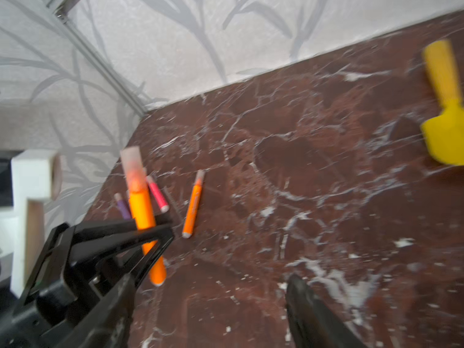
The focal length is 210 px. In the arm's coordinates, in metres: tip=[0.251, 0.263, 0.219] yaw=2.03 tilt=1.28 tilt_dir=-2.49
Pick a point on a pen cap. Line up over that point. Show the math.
Pen cap: pixel (134, 172)
Going straight down, the gripper lands at: (307, 335)
Offset right in the image ≈ -0.064 m
Offset up in the image ≈ 0.087 m
Image right, in the arm's axes = (cos(yaw), sin(yaw)) = (cos(2.03), sin(2.03)) = (-0.443, 0.896)
Image up, in the arm's axes = (-sin(yaw), cos(yaw)) = (-0.896, -0.443)
Move = offset right · image right + offset up · image up = -0.064 · (-0.443, 0.896) + 0.087 · (-0.896, -0.443) = (-0.050, -0.096) m
Goal = tip + move = (0.251, 0.263) + (-0.050, -0.096) = (0.201, 0.167) m
Length of the move = √((-0.050)² + (-0.096)²) = 0.108 m
Already lined up (within 0.02 m)? 0.108 ≥ 0.02, so no
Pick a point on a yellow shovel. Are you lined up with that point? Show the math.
Yellow shovel: pixel (449, 139)
Going straight down, the gripper lands at: (307, 335)
Offset right in the image ≈ 0.219 m
Offset up in the image ≈ 0.161 m
Image right, in the arm's axes = (cos(yaw), sin(yaw)) = (cos(2.03), sin(2.03)) = (-0.443, 0.896)
Image up, in the arm's axes = (-sin(yaw), cos(yaw)) = (-0.896, -0.443)
Move = offset right · image right + offset up · image up = 0.219 · (-0.443, 0.896) + 0.161 · (-0.896, -0.443) = (-0.241, 0.125) m
Goal = tip + move = (0.251, 0.263) + (-0.241, 0.125) = (0.010, 0.388) m
Length of the move = √((-0.241)² + 0.125²) = 0.271 m
Lined up (within 0.02 m)? 0.271 ≥ 0.02, so no
